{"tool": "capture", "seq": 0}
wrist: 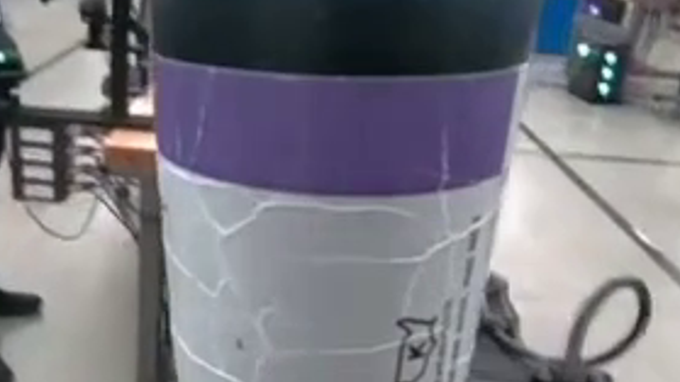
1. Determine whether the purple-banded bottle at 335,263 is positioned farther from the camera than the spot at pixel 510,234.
no
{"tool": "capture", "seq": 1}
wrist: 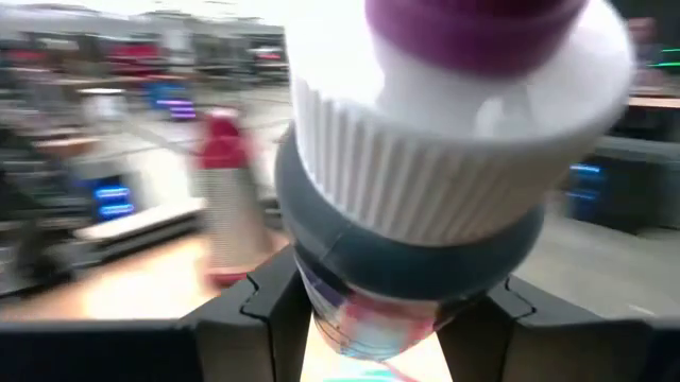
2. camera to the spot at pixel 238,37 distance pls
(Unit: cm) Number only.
527
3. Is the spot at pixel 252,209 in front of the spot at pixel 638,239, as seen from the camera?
yes
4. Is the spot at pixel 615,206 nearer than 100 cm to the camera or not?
no
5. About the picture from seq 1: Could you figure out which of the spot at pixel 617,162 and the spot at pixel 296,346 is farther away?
spot at pixel 617,162
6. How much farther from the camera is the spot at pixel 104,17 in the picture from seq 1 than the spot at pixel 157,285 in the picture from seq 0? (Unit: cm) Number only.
279
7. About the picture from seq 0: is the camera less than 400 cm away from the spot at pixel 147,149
yes
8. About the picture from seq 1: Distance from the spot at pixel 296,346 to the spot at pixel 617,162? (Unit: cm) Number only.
275
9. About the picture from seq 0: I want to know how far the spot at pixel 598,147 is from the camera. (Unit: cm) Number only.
510
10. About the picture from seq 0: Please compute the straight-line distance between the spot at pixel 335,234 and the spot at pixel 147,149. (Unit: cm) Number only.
161
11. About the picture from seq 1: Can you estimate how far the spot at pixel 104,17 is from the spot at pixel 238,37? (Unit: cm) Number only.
173
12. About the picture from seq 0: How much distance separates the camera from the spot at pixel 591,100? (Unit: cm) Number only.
593
